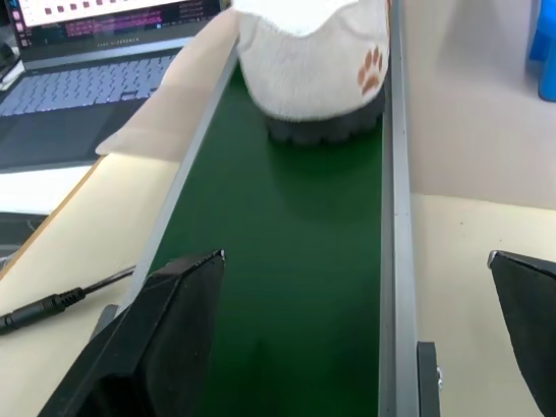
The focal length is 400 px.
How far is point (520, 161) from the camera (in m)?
0.221
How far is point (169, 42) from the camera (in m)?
0.504
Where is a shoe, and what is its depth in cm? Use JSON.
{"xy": [313, 55], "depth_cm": 14.5}
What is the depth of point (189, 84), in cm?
32.4
